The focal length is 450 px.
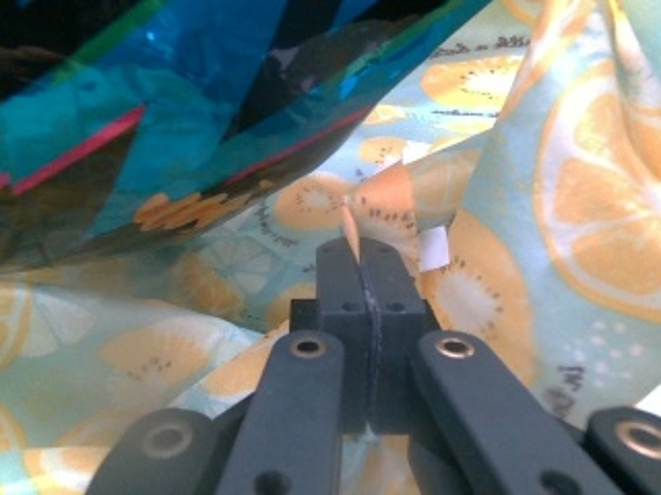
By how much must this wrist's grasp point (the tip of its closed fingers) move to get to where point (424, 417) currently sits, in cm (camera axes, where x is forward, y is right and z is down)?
(-3.9, 1.1, 2.1)

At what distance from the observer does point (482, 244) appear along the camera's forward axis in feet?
0.32

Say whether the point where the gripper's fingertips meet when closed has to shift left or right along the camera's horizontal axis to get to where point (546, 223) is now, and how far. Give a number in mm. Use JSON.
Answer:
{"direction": "right", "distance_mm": 38}

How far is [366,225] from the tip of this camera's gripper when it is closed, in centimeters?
1.3

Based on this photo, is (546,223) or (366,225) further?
(366,225)

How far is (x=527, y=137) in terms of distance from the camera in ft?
0.31

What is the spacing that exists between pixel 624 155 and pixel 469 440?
64 mm

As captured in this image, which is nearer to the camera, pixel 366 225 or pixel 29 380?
pixel 366 225

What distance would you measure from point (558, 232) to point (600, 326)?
1.9 cm

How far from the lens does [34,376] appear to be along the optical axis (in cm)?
13.6

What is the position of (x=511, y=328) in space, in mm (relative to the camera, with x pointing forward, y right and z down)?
(91, 36, 16)

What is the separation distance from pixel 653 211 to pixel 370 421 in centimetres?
6.4

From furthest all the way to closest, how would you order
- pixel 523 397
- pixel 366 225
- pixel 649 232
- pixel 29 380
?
pixel 29 380, pixel 366 225, pixel 649 232, pixel 523 397

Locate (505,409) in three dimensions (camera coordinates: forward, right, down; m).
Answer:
(0.058, 0.022, 0.021)

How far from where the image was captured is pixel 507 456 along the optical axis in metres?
0.05

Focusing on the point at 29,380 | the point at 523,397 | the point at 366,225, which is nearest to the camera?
the point at 523,397

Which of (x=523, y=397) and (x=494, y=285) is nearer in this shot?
(x=523, y=397)

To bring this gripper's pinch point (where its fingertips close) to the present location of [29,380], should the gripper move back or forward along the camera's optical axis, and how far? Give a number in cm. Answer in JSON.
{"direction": "forward", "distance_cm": 2.3}

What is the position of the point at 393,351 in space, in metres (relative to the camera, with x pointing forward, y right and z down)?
(0.080, 0.011, 0.018)

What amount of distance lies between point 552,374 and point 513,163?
0.140ft

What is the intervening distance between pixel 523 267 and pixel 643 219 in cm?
2.1

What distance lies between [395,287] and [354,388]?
2.1 centimetres

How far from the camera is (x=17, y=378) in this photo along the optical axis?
0.442 ft

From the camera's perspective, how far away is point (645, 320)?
0.08 meters

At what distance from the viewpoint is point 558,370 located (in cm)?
8.6

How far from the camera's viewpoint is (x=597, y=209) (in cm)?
8.5

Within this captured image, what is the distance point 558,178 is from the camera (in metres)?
0.09
